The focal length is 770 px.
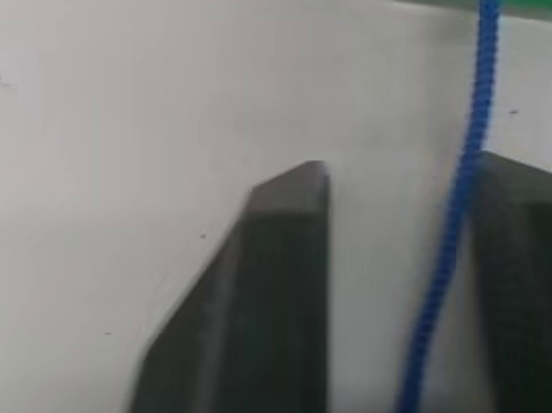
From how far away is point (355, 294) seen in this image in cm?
9.8

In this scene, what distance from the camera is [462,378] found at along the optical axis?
0.297 ft

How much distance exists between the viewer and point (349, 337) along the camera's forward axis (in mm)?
95

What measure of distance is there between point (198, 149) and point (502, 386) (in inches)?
2.00

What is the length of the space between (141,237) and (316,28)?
40mm

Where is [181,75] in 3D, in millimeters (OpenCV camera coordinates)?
(-14, -19, 114)

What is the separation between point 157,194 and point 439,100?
0.136ft

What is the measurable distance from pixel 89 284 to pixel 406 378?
0.041 m

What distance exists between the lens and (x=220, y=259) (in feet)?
0.251

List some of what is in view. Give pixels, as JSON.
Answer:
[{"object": "dark-blue lace", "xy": [455, 214]}]

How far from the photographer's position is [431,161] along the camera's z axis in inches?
4.11

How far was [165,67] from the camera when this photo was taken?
114mm

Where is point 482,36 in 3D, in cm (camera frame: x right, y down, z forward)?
(2.8, -2.3, 10.1)

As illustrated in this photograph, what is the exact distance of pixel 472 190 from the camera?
96mm

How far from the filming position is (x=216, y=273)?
75mm
